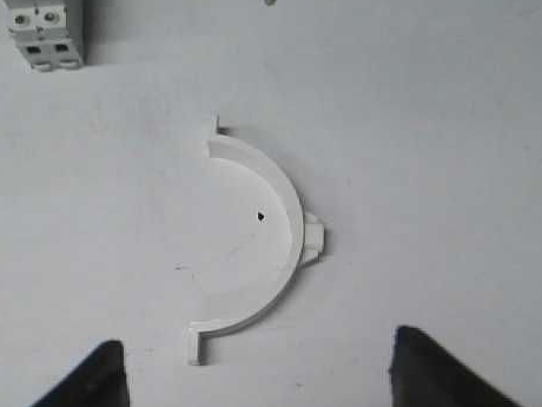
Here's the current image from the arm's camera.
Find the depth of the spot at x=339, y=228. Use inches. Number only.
14.0
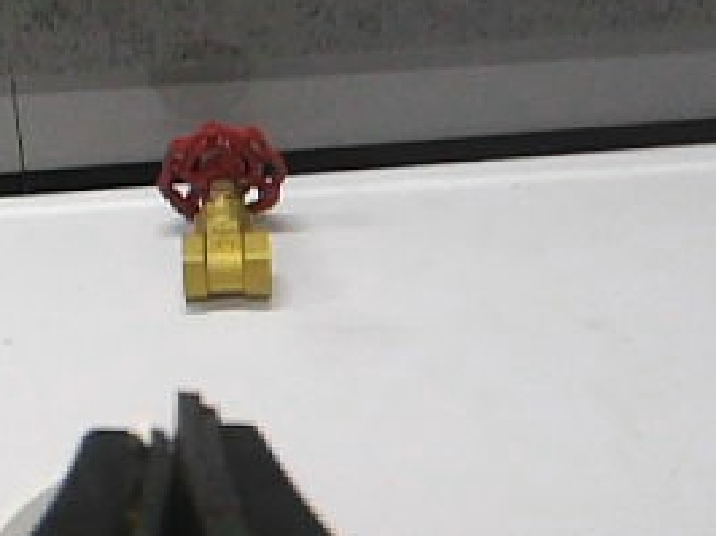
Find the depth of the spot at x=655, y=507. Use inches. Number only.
16.1
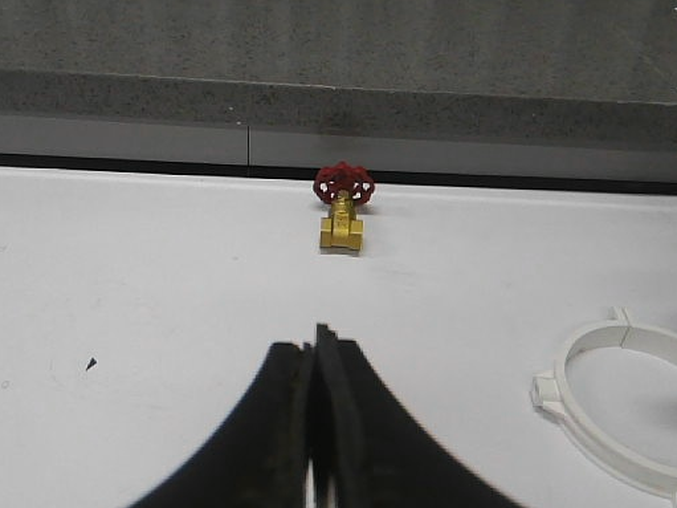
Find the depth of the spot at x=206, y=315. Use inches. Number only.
18.4
